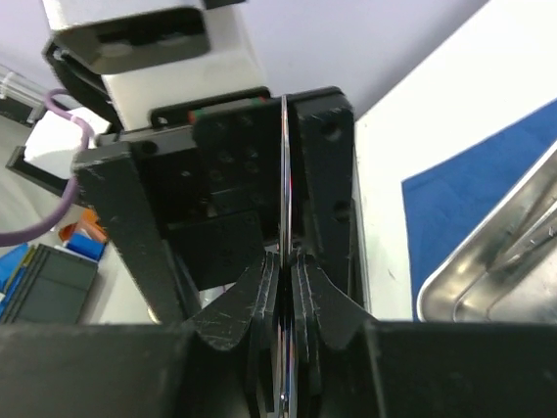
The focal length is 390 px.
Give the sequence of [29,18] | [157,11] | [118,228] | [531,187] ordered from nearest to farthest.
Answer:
[157,11]
[118,228]
[531,187]
[29,18]

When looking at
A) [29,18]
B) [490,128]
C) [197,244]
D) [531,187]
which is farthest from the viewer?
[29,18]

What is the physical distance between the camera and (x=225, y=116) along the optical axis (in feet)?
0.45

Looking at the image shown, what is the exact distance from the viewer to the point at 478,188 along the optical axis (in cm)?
39.5

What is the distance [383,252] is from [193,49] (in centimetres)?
40.0

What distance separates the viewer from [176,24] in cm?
12.2

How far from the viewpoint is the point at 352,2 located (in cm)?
56.9

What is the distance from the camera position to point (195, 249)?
163mm

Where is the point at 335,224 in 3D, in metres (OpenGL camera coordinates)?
(0.023, -0.006, -0.153)

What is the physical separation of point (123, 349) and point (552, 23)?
0.53 m

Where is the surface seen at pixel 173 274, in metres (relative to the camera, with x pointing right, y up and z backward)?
(-0.041, -0.025, -0.151)

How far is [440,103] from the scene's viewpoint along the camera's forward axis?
1.675 feet

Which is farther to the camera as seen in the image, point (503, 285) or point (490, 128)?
point (490, 128)

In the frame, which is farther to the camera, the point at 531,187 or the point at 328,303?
the point at 531,187

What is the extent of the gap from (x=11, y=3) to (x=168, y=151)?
0.65 m

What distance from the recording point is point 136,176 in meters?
0.13

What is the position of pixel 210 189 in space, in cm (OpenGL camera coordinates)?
(-2.7, 0.8, -15.3)

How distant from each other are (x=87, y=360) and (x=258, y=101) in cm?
12.4

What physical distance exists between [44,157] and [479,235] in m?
0.43

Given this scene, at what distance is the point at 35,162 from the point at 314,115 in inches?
15.31

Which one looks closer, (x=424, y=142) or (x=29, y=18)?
(x=424, y=142)

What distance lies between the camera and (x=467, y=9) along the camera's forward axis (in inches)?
22.06

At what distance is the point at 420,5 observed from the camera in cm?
56.5
